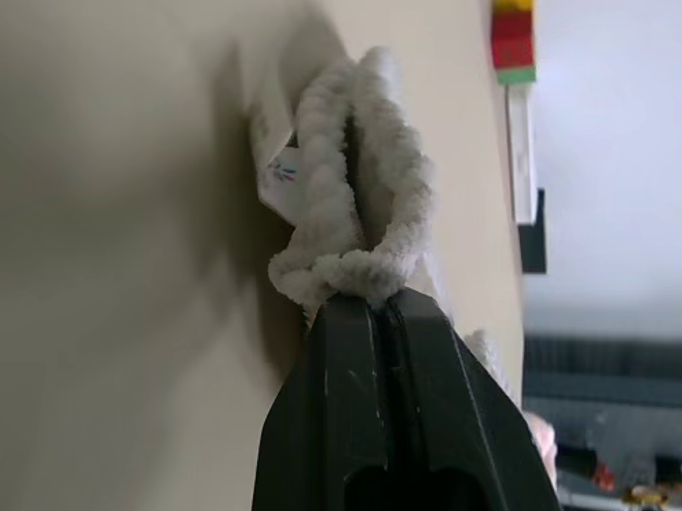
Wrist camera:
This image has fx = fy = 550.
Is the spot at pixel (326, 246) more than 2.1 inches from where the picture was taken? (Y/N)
Y.
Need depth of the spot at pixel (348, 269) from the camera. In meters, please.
0.085 meters.
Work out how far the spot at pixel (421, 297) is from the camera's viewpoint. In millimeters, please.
83 millimeters.
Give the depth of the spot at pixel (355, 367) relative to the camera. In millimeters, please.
67 millimeters.
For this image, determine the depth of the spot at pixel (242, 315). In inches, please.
4.5 inches.
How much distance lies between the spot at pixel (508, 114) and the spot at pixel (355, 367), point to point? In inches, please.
26.1 inches.
